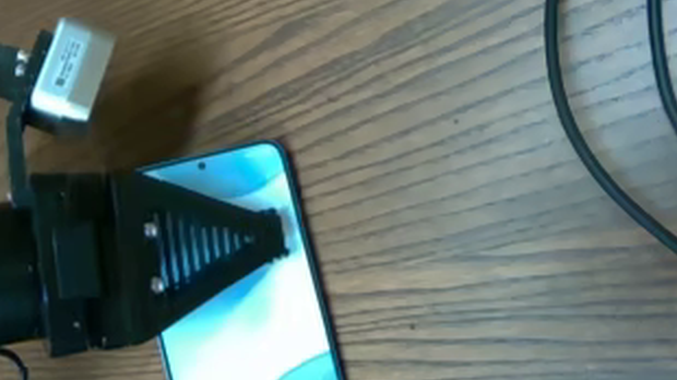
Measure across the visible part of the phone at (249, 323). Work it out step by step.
True size ≈ 7.9 cm
Opposite edges: (159, 346), (324, 305)
Apparent size = sqrt((324 - 159)^2 + (346 - 305)^2) = 170 px
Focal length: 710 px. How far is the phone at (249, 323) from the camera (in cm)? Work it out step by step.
Distance from the camera = focal length * true size / apparent size = 710 * 7.9 / 170 = 33.0 cm
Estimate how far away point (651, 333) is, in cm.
26.8
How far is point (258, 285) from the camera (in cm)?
32.9
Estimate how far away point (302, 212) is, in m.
0.334
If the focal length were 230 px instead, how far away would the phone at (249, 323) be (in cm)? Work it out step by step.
Distance from the camera = focal length * true size / apparent size = 230 * 7.9 / 170 = 10.7 cm
